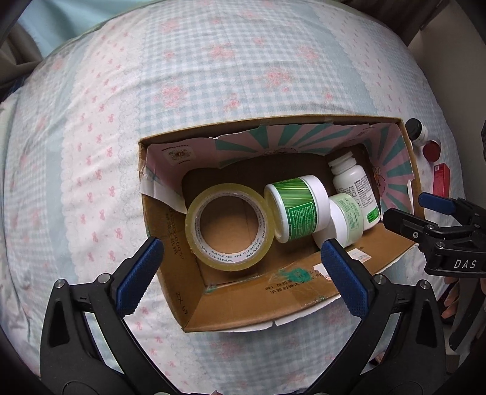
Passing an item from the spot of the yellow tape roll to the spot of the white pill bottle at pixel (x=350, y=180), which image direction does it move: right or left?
Right.
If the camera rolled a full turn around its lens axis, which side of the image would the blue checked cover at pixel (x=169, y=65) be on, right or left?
Left.
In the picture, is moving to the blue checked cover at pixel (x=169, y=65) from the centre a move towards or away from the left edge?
Towards.
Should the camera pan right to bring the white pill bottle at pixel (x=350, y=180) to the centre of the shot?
Yes.
